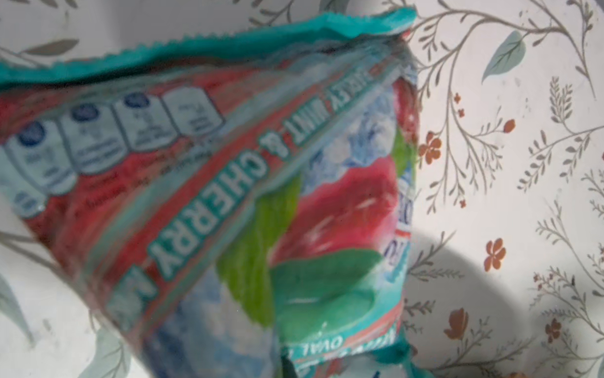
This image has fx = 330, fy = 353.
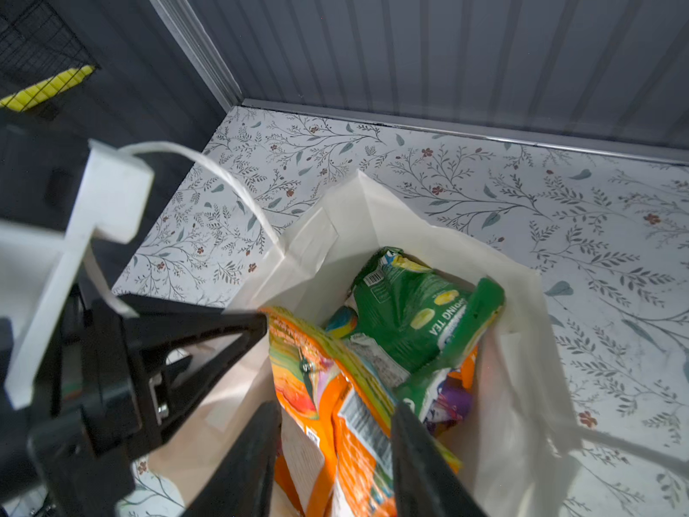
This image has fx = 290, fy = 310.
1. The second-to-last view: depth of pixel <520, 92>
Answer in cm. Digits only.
18.6
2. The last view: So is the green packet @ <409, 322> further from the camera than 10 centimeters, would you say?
Yes
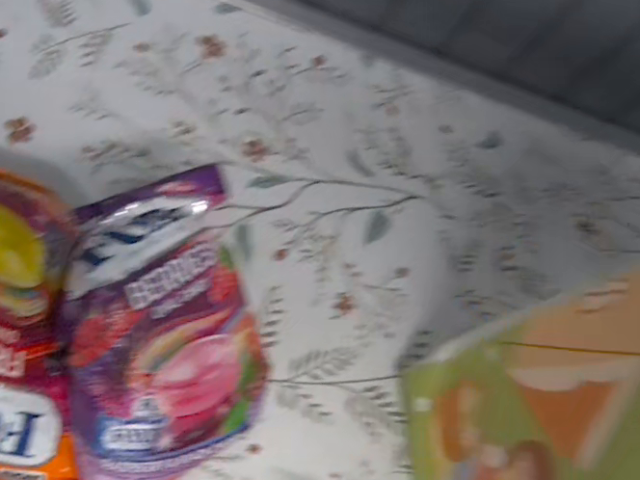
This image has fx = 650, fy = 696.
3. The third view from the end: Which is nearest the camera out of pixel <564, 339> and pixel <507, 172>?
pixel <507, 172>
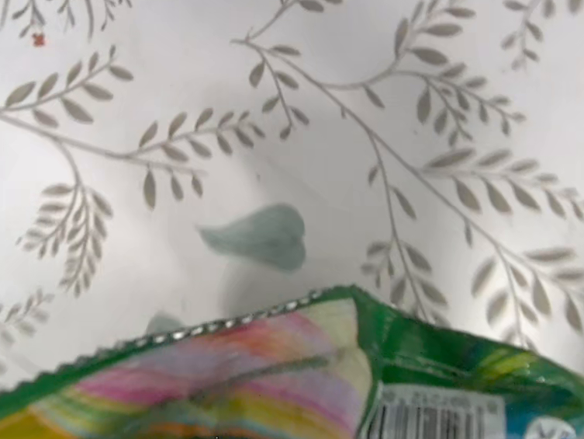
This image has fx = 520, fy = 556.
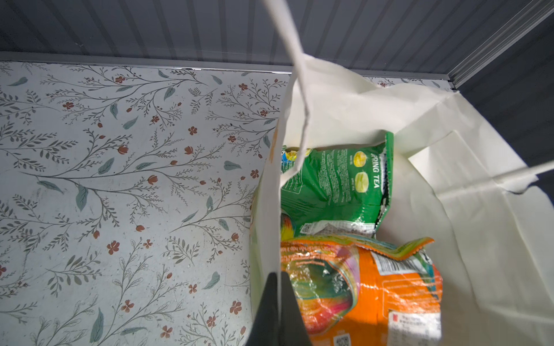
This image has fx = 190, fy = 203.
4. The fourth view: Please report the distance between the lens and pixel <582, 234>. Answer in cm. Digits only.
16.1
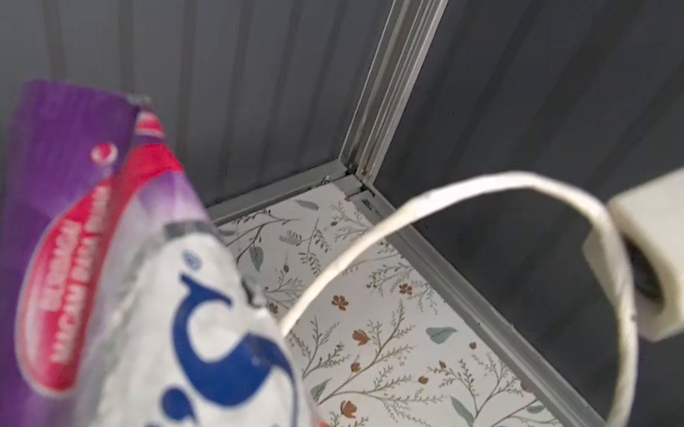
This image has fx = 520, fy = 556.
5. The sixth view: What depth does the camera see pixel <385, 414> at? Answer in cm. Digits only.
46.5
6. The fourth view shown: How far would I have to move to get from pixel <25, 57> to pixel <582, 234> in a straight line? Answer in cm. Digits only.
17.2
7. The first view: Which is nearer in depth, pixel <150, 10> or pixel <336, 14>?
pixel <150, 10>
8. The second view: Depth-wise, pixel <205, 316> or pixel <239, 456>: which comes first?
pixel <239, 456>
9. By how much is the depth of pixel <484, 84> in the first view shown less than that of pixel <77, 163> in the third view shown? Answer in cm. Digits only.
18.3
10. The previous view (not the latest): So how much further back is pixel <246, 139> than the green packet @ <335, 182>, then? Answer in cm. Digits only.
20.4
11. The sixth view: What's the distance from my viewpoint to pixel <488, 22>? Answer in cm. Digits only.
56.7
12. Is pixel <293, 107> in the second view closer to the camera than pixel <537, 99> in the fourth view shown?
No
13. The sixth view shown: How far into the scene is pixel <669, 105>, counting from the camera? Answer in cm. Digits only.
48.0
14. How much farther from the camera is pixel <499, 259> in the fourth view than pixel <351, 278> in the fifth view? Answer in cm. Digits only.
3.3
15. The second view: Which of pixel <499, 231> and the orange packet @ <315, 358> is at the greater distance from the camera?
pixel <499, 231>
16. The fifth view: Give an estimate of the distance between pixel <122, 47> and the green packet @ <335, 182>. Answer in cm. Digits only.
51.0
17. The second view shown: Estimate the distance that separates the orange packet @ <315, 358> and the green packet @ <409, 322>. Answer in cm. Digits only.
8.7
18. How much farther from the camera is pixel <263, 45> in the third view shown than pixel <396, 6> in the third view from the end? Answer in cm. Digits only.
30.3
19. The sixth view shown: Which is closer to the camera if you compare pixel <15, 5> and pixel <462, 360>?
pixel <15, 5>
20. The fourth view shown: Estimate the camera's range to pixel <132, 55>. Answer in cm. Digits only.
15.6
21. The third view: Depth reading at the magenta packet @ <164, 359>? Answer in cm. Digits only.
27.2
